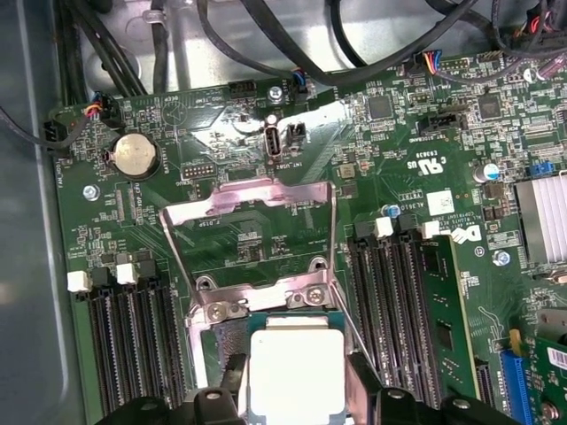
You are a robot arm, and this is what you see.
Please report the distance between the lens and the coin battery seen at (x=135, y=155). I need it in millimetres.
The camera is 165 mm from the coin battery seen at (x=135, y=155).
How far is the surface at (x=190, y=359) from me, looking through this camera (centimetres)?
16.5 cm.
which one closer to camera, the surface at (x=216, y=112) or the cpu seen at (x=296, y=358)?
The closer one is the cpu seen at (x=296, y=358).
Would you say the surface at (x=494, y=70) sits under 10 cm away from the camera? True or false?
false
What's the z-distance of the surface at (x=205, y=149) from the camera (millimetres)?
The surface at (x=205, y=149) sits about 173 mm away.
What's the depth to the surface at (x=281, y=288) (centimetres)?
Depth: 16.3 cm.
